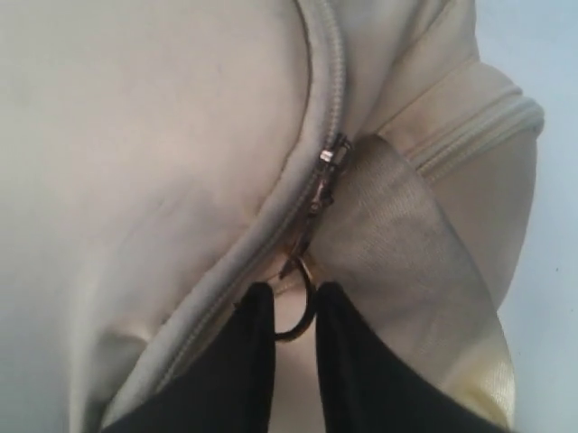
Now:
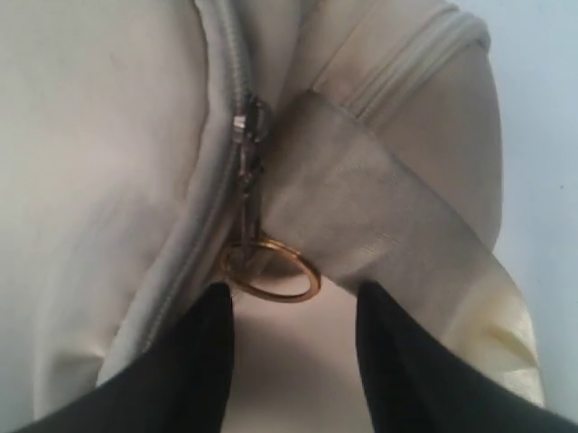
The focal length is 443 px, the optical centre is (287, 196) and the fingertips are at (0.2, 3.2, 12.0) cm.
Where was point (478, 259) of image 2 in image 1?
[486, 321]
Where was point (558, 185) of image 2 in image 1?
[555, 267]
